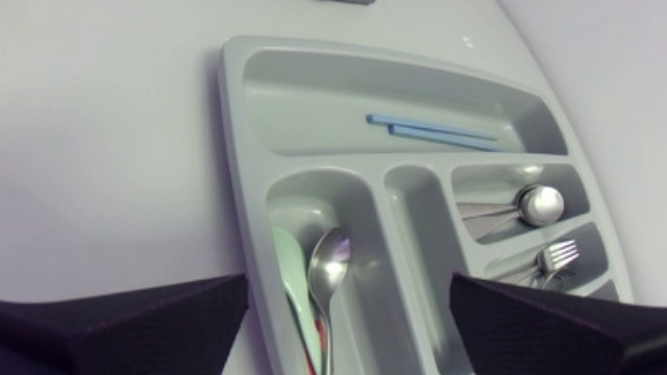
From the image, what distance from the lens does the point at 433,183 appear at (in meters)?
0.217

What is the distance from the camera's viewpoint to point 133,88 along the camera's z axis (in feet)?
0.612

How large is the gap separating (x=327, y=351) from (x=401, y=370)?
40 mm

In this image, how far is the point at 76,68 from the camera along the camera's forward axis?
6.70 inches

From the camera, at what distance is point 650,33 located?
41.5 cm

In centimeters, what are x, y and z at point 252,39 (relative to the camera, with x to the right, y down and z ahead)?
(-4.8, -8.7, 20.1)

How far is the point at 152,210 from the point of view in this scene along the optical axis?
168 mm

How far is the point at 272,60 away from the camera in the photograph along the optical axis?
213 millimetres

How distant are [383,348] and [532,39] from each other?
68.4cm

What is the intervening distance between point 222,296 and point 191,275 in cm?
8.8

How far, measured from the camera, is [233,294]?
0.096m

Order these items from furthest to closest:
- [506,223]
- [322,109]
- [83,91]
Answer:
[506,223] > [322,109] > [83,91]

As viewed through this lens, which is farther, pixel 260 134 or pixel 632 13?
pixel 632 13

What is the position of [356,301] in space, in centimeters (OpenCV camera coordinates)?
(1.2, 6.3, 19.6)

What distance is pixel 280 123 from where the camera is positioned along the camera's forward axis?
0.229 m

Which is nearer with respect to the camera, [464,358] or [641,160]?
[464,358]

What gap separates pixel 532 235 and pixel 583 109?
17.11 inches
